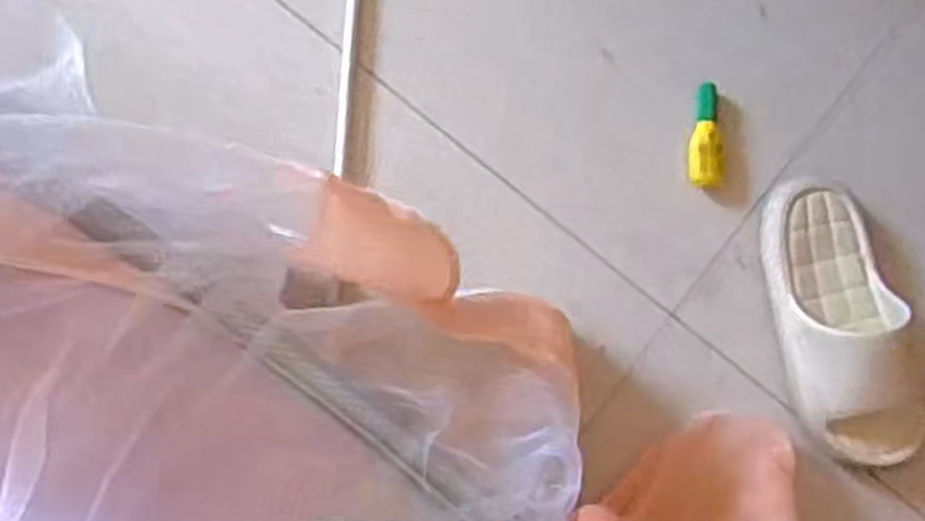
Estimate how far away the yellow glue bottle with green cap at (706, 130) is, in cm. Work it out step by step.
Edge pixels: (706, 82), (706, 191)
Actual size ≈ 10.5 cm
Apparent size = 191 - 82 = 109 px
Focal length ≈ 950 px
Distance = focal length × actual size / apparent size = 950 × 10.5 / 109 = 91.5 cm
